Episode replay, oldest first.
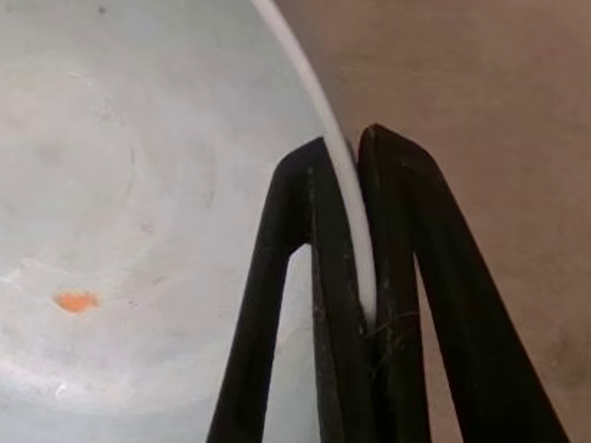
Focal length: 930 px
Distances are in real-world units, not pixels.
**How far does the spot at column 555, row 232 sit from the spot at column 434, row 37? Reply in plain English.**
The distance is about 193 millimeters.

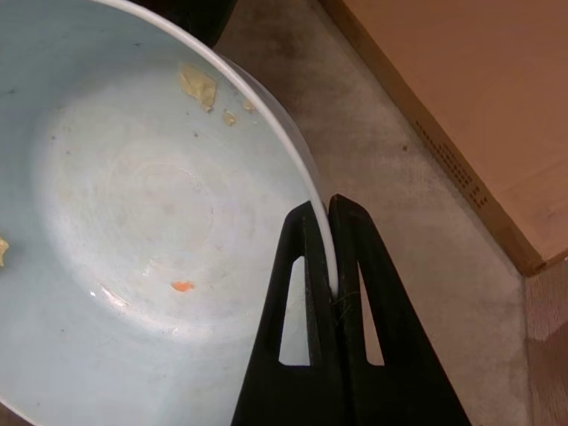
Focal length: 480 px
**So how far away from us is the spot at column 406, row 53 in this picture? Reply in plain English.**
About 792 millimeters from the camera.

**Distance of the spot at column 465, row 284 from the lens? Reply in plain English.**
It's about 714 millimeters away.

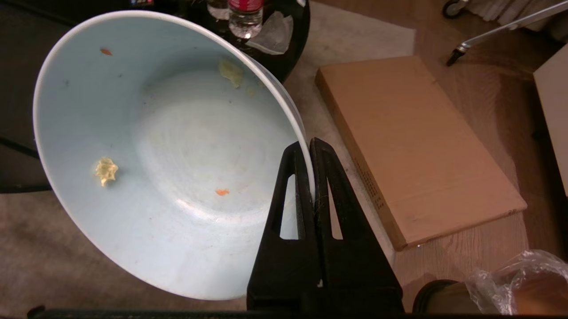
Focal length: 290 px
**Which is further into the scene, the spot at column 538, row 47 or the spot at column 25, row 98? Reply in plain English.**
The spot at column 538, row 47 is the more distant one.

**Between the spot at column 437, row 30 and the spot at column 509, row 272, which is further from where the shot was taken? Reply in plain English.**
That would be the spot at column 437, row 30.

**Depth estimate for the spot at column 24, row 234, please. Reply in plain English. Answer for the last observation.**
The depth is 705 millimeters.

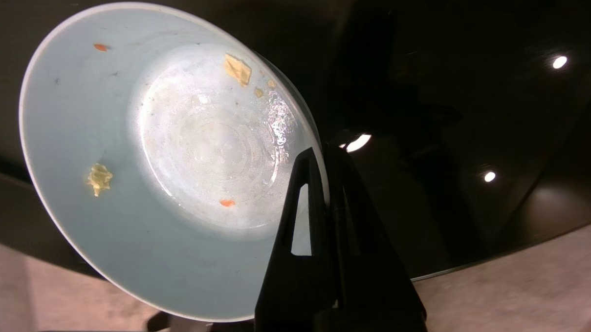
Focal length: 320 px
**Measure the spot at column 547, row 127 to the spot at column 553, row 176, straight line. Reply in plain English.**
Best guess: 28 millimeters.

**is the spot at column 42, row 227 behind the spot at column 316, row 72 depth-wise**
Yep

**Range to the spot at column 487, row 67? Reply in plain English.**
The spot at column 487, row 67 sits about 158 millimeters away.

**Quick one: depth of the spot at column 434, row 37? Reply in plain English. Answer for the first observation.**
Close to 783 millimeters.

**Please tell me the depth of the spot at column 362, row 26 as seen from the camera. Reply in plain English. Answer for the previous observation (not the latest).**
Roughly 1285 millimeters.

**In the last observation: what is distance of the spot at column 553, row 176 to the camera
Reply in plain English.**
Its depth is about 167 millimeters.

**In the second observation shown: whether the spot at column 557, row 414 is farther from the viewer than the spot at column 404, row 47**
Nope

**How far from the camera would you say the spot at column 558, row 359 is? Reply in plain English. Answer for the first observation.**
704 millimeters from the camera.

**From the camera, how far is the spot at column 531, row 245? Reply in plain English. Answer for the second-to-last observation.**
Roughly 910 millimeters from the viewpoint.

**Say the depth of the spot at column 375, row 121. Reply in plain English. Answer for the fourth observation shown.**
That's 183 millimeters.

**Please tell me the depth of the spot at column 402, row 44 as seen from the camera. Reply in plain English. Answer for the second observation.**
Estimated at 800 millimeters.

